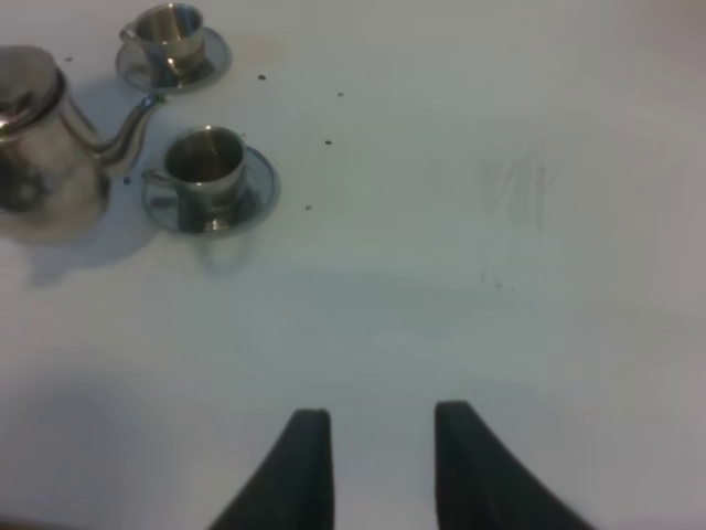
Can the camera see the teapot right now? Return a boolean.
True

